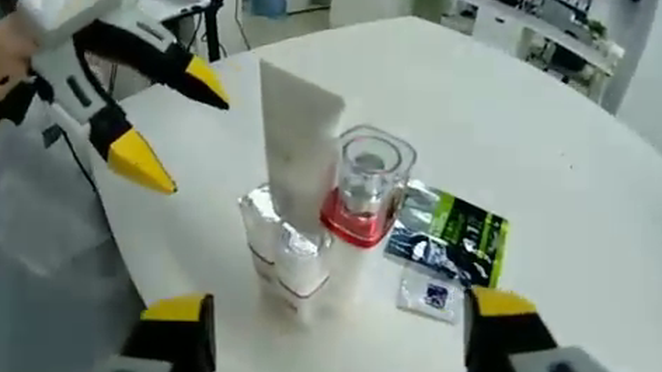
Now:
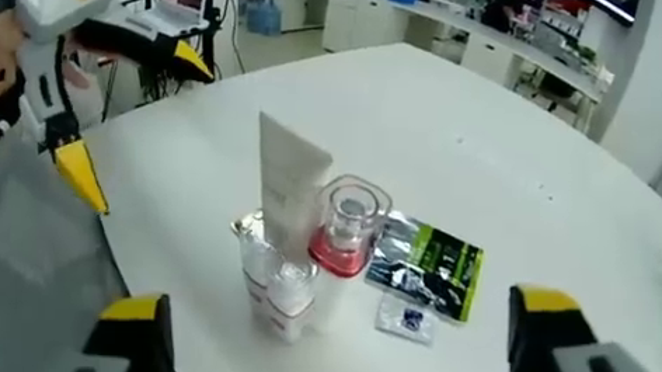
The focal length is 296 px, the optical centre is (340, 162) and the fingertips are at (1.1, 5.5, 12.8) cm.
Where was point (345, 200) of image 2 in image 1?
[362, 153]
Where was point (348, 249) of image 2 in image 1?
[366, 212]
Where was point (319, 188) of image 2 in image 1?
[330, 141]
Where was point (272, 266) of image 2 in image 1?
[280, 238]
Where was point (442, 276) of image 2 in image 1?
[467, 248]
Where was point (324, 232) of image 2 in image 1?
[339, 195]
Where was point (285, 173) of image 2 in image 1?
[291, 126]
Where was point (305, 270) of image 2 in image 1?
[317, 241]
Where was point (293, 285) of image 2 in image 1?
[305, 260]
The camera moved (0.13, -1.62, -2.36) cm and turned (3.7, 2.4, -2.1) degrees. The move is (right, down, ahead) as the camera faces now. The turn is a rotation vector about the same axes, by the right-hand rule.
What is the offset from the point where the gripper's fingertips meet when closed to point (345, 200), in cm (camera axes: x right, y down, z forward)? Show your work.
Match in image 1: (362, 153)
Lens distortion: small
Without the rotation = (362, 153) rotated by (-3.7, -2.4, 2.1) degrees = (350, 173)
Disparity in y = 173 - 200 = -27 px
Pixels from centre = 173 - 162 = 11 px
Depth = (focal length × move down - pixels from centre × move ahead) / disparity = (296 × (-1.62) - 11 × (-2.36)) / (-27) = (-479.52 - (-25.96)) / (-27) = -453.56 / (-27) = 16.8 cm
Right of the camera = (x - centre x) × depth / focal length = (345 - 340) × 16.8 / 296 = 0.3 cm
Down from the camera = (y - centre y) × depth / focal length = (200 - 162) × 16.8 / 296 = 2.2 cm
From the fingertips = (right, down, depth) - fingertips = (0.3, 2.2, 16.8) - (1.1, 5.5, 12.8) = (-0.8, -3.3, 4.0) cm
Would the fingertips close on that exact spot? no
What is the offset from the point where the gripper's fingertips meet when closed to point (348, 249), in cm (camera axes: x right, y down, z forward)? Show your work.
Match in image 1: (366, 212)
Lens distortion: too large to triangulate
Depth by eye ≈ 17.1 cm
Right of the camera ≈ 0.5 cm
Down from the camera ≈ 5.2 cm
From the fingertips = (right, down, depth) - fingertips = (0.5, 5.2, 17.1) - (1.1, 5.5, 12.8) = (-0.6, -0.3, 4.3) cm
Would the fingertips close on that exact spot? no
